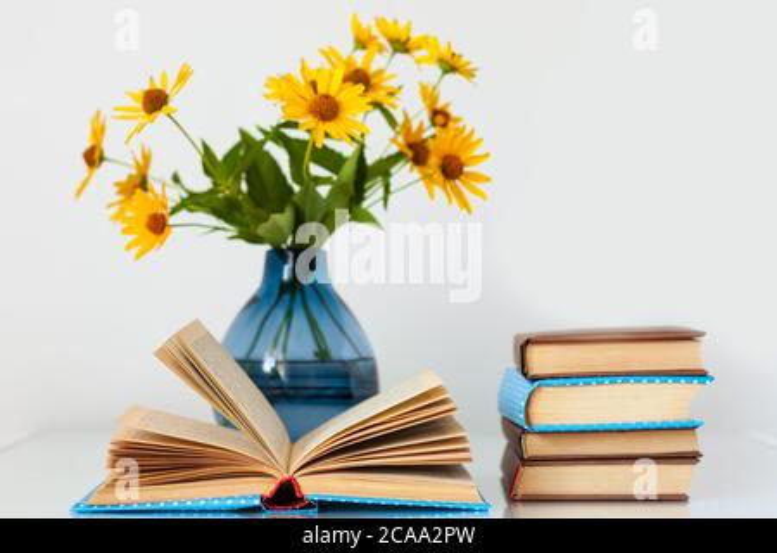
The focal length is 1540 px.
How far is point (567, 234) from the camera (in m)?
1.489
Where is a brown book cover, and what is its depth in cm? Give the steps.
Pixel: (522, 465)
Edge pixels: (503, 476), (686, 486)
Size in the image = √((686 - 503)² + (486 - 476)²) = 183 px
True size ≈ 12.7 cm
Distance from the camera = focal length · true size / size in the image = 1540 · 12.7 / 183 = 106.9 cm
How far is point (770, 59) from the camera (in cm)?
147.0
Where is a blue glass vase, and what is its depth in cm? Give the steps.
Pixel: (303, 343)
Edge pixels: (273, 249), (325, 420)
Size in the image = √((325 - 273)² + (420 - 249)²) = 179 px
True size ≈ 13.7 cm
Distance from the camera = focal length · true size / size in the image = 1540 · 13.7 / 179 = 117.9 cm
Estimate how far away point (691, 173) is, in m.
1.478
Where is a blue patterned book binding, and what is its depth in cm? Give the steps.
Pixel: (258, 505)
Edge pixels: (71, 508), (489, 505)
Size in the image = √((489 - 71)² + (508 - 505)²) = 418 px
True size ≈ 27.0 cm
Distance from the camera = focal length · true size / size in the image = 1540 · 27.0 / 418 = 99.5 cm
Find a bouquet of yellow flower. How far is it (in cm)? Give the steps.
Pixel: (304, 147)
Edge pixels: (76, 196), (473, 75)
Size in the image = √((473 - 76)² + (196 - 75)²) = 415 px
True size ≈ 32.1 cm
Distance from the camera = focal length · true size / size in the image = 1540 · 32.1 / 415 = 119.1 cm
